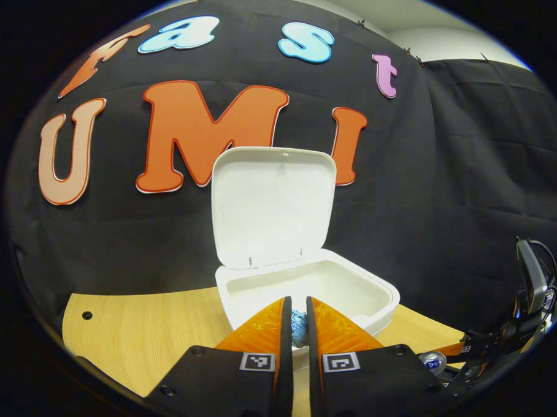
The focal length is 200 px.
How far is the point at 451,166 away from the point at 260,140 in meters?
0.67

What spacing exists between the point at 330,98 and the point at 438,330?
34.39 inches

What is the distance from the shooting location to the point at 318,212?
31.0 centimetres

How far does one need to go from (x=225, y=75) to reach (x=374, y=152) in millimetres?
564

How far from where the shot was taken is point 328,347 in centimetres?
7.2

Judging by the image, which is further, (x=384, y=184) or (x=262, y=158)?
(x=384, y=184)

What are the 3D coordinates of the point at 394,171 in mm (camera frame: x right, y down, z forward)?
(436, -167, 639)

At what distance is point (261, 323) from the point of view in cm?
10.1

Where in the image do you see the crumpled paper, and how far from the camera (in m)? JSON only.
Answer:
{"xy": [298, 327], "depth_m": 0.108}

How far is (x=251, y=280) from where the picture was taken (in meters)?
0.29

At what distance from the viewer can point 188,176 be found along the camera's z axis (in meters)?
0.43

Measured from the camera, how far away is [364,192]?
26.46 inches

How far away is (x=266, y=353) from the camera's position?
0.07 m

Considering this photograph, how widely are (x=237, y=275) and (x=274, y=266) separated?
65 millimetres

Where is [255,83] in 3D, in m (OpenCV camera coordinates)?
(-0.066, -0.354, 0.395)

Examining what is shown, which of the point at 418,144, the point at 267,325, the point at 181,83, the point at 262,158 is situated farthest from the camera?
the point at 418,144

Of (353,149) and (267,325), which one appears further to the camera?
(353,149)

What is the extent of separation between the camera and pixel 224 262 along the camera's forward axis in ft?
0.91
